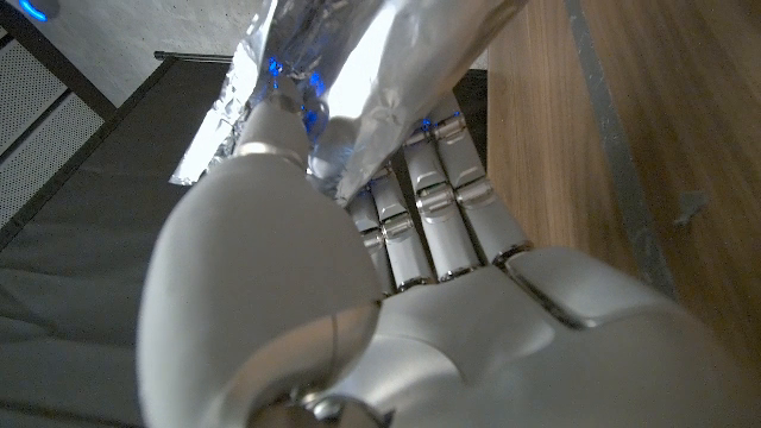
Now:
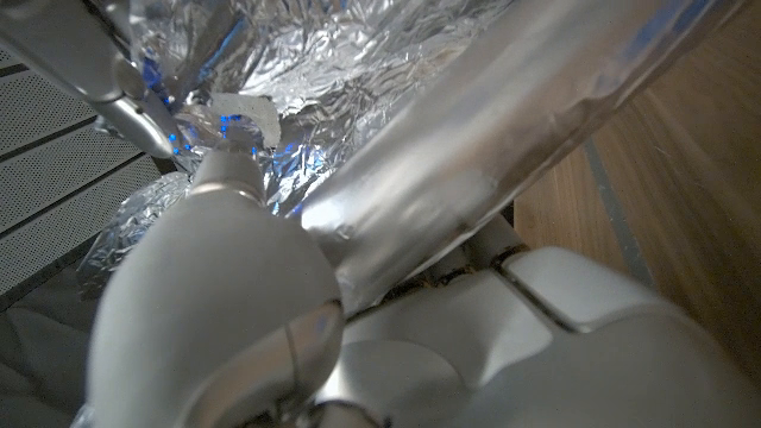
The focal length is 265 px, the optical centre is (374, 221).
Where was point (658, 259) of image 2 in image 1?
[620, 78]
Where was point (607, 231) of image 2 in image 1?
[574, 66]
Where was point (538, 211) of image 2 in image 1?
[510, 71]
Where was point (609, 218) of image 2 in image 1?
[578, 51]
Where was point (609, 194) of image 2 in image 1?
[580, 23]
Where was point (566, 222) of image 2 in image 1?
[537, 73]
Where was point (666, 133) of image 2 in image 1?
out of view
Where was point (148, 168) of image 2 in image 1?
[80, 109]
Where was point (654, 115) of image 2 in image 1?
out of view
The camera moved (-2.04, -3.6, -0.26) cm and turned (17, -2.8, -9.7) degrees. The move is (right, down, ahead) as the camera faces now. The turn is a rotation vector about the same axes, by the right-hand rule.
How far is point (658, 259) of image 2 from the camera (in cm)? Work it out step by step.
Match in image 1: (620, 78)
Lens distortion: small, but non-square pixels can throw off triangulation
Depth ≈ 22.8 cm
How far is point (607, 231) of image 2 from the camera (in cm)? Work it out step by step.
Match in image 1: (574, 66)
Lens distortion: small, but non-square pixels can throw off triangulation
Depth ≈ 30.2 cm
